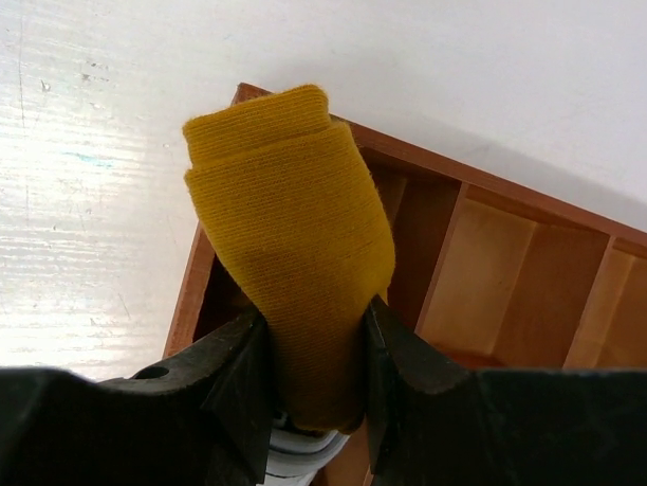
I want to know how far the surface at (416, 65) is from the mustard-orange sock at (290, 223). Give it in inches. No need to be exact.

Looks like 5 in.

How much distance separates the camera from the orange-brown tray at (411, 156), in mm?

The depth is 149 mm.

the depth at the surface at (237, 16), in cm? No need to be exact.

Depth: 17 cm.

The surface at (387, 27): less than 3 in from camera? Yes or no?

no

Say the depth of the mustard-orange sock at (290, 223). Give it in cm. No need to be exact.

It's about 10 cm away.

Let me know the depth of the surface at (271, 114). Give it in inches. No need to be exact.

Its depth is about 4 in.

